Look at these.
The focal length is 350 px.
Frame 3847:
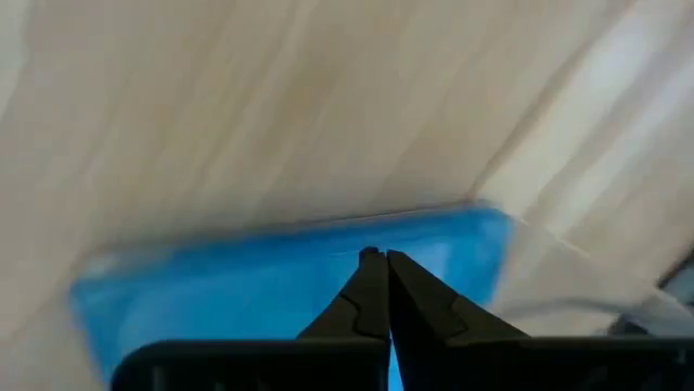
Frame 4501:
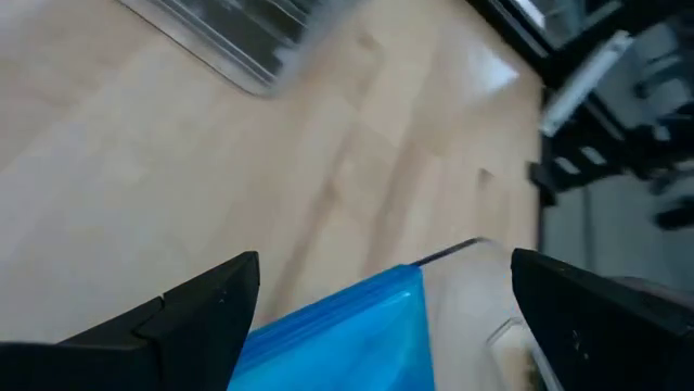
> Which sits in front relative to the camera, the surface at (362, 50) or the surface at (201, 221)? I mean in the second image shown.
the surface at (201, 221)
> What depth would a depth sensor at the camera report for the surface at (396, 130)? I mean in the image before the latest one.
about 16.8 centimetres
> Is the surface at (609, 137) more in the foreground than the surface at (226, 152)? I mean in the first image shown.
no
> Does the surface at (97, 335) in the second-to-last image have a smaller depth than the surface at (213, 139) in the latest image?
yes
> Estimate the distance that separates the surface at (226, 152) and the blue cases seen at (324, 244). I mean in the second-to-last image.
about 6.6 centimetres
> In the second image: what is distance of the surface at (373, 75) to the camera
about 29.2 centimetres
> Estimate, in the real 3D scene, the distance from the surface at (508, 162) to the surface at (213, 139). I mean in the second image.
about 29.3 centimetres
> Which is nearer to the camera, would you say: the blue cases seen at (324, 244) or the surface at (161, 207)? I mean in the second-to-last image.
the surface at (161, 207)
